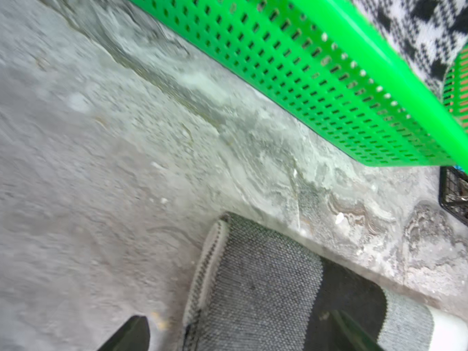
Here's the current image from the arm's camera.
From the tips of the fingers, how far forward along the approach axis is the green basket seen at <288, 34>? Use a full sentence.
The forward offset of the green basket seen at <288, 34> from the gripper's fingertips along the gripper's axis is 3.0 in.

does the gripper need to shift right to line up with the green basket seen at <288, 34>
yes

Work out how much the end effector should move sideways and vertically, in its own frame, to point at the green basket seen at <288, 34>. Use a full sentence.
It's 1.0 in to the right and 4.0 in up in the gripper's frame.

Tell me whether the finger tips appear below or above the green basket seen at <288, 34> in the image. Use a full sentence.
In the image, the finger tips are below the green basket seen at <288, 34>.

